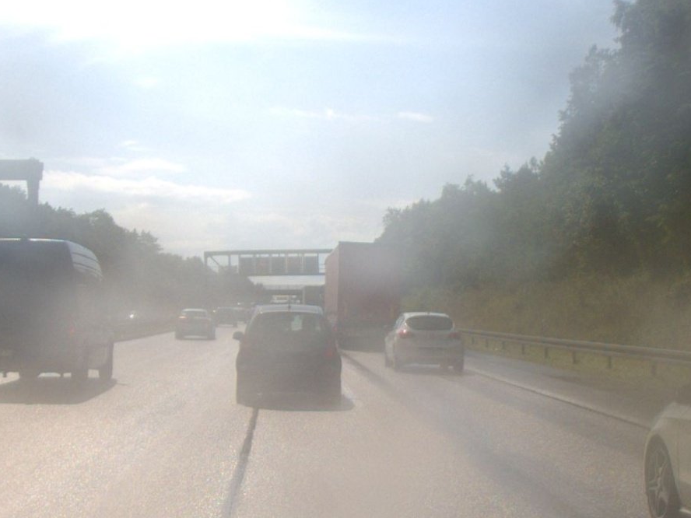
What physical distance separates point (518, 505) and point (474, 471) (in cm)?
210

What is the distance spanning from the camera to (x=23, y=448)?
13472mm

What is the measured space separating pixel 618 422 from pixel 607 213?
37054mm

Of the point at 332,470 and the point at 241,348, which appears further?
the point at 241,348

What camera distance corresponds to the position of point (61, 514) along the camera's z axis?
361 inches

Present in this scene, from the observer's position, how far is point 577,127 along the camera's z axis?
73176 mm

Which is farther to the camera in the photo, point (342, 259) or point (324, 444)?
point (342, 259)

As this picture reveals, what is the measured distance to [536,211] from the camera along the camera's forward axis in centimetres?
7432

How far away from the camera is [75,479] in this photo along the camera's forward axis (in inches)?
431

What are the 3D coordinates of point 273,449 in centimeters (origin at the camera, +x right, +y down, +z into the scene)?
(-82, 204, 1408)

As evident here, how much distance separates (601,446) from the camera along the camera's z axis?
14.5 metres

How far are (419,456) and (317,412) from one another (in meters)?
6.02

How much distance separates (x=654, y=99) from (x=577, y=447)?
33714mm

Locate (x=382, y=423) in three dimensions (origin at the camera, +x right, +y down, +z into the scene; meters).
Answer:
(0.51, 2.17, 17.36)

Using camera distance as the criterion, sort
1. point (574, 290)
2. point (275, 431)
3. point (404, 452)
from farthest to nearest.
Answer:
point (574, 290), point (275, 431), point (404, 452)

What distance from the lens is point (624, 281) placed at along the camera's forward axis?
51.6 meters

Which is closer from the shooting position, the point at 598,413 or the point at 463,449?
the point at 463,449

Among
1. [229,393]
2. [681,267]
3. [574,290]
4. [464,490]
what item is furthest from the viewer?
[574,290]

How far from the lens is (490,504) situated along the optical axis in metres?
10.1

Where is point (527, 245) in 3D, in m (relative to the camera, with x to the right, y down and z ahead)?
(11.09, -0.76, 76.97)

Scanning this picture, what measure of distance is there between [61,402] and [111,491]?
10119 mm

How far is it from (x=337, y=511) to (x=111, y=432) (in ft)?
21.2

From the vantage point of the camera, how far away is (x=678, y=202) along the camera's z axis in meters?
45.0
